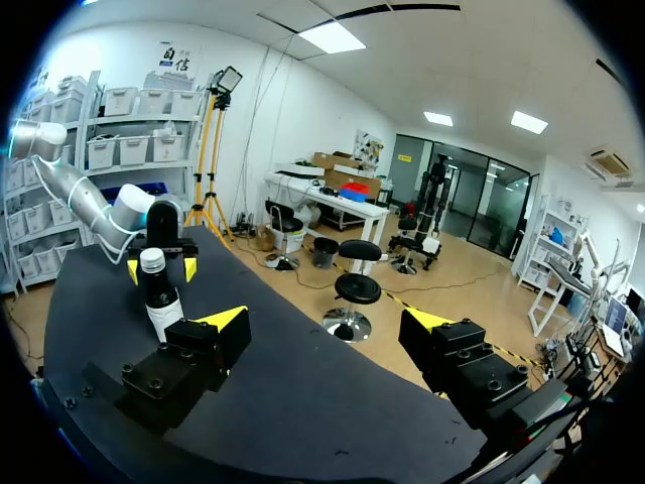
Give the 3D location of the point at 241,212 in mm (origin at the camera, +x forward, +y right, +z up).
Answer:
(2595, -1136, 393)

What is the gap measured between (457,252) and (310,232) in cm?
272.8

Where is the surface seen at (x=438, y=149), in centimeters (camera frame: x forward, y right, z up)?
(418.9, 260.9, 218.6)

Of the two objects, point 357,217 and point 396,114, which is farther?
point 396,114

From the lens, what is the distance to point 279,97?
7.411 feet

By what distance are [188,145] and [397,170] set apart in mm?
4619

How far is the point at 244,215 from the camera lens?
2.629 meters

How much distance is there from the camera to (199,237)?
73.8 centimetres

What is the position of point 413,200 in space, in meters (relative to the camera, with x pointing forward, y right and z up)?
(4.841, 2.087, 1.033)

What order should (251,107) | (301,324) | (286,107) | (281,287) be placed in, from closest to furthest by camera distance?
(301,324) → (281,287) → (251,107) → (286,107)

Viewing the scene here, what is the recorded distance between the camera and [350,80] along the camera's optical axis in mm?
2693

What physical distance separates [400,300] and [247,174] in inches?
89.49

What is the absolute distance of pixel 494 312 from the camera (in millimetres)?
1755

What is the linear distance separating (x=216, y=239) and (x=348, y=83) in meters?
3.461

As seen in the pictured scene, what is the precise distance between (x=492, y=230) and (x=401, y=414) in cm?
504.8

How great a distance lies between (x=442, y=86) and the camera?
79.15 inches

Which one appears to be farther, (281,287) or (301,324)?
(281,287)

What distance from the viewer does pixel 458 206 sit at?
165.02 inches

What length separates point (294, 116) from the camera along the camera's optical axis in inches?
101.17

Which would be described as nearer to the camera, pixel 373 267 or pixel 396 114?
pixel 373 267

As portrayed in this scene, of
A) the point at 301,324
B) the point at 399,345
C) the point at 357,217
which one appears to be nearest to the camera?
the point at 301,324

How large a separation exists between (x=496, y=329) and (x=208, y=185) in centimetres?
343.8

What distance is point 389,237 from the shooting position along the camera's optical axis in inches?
135.11
